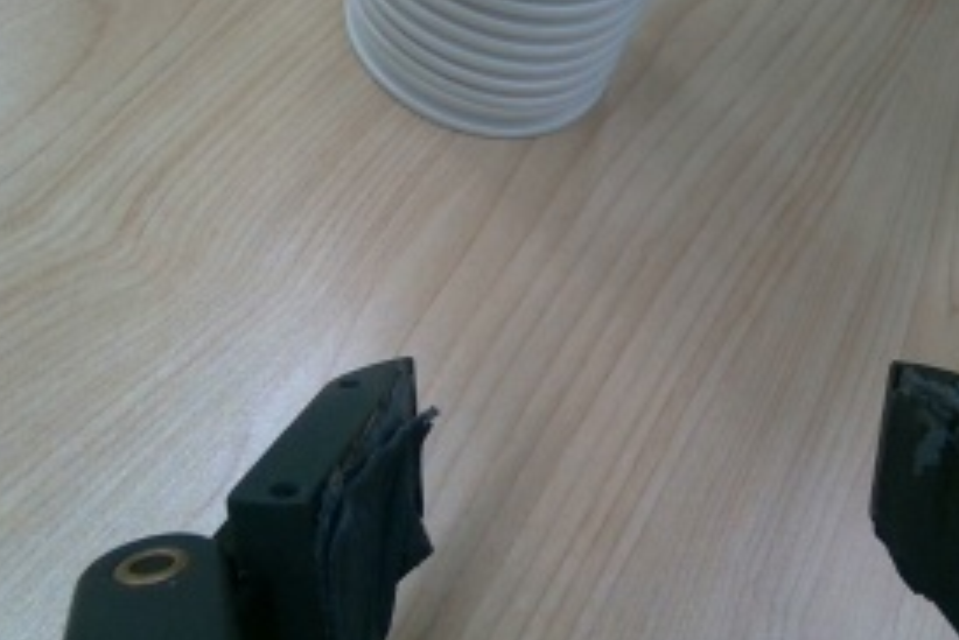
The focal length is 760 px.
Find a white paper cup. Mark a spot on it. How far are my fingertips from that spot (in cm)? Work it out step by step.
Where the fingertips would meet: at (641, 415), depth ≈ 11.2 cm
White paper cup: at (495, 54), depth ≈ 17.2 cm
Forward = object depth - fingertip depth = 17.2 - 11.2 = 6.0 cm
Right of the fingertips ≈ -2.8 cm
Down from the fingertips ≈ -8.1 cm
Distance = √(forward² + right² + down²) = √(6.0² + (-2.8)² + (-8.1)²) = 10.5 cm
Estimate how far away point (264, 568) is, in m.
0.069
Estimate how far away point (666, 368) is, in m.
0.181
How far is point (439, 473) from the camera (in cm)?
15.7
